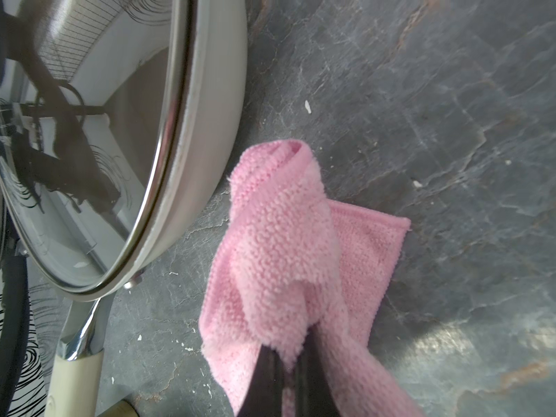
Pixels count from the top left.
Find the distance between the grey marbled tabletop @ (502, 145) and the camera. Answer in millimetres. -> 104 mm
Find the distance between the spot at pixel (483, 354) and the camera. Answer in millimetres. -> 112 mm
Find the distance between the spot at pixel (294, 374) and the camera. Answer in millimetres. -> 70 mm
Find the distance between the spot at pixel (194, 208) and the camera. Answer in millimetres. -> 138 mm
